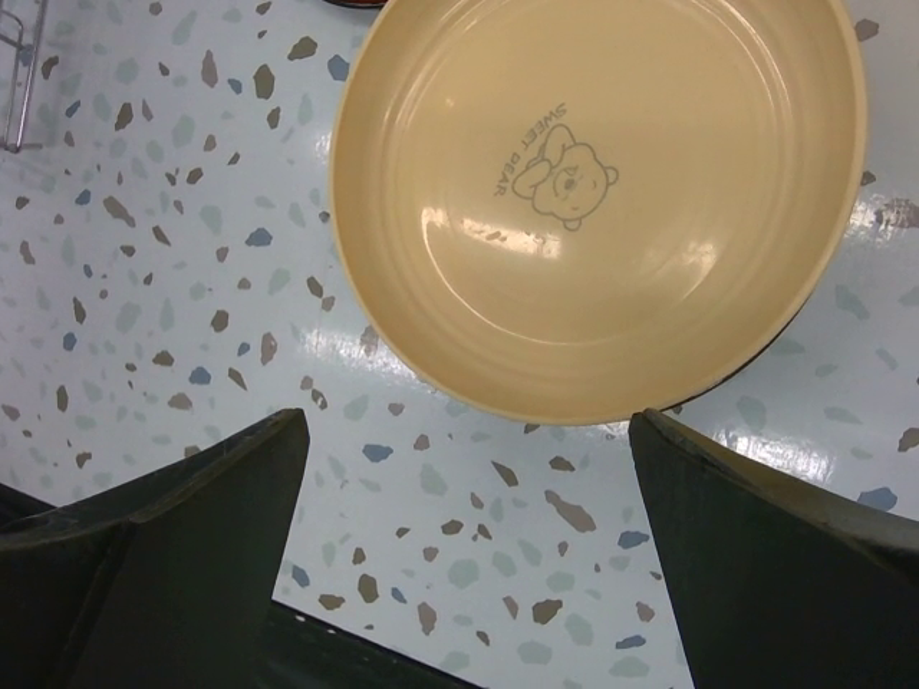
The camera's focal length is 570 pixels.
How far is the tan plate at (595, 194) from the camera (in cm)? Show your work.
Actual span ≈ 19.3 cm
Opposite edges: (333, 211), (849, 211)
Span in the image = 849 - 333 = 516 px
Depth = focal length × actual span / span in the image = 570 × 19.3 / 516 = 21.3 cm
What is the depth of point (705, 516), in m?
0.102
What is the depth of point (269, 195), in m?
0.331
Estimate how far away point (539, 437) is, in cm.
29.6
